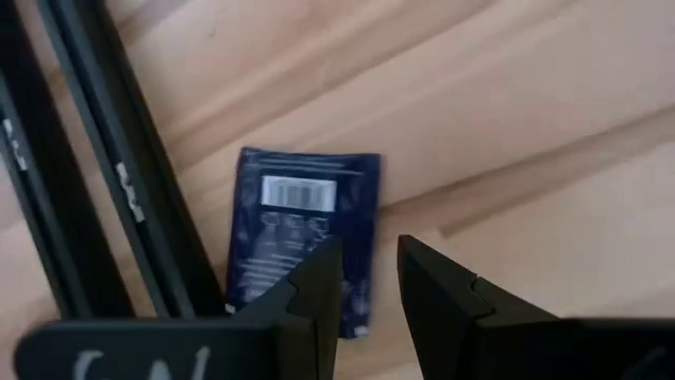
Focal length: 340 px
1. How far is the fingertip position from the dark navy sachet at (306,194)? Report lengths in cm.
approximately 4.1 cm
